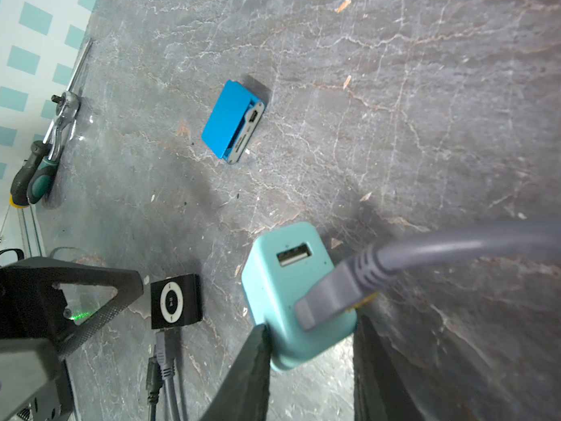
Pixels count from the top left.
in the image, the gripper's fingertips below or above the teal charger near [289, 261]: below
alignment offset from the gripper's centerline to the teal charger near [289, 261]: left 7 mm, up 22 mm
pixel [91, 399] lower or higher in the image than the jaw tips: lower
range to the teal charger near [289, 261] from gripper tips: 28 mm
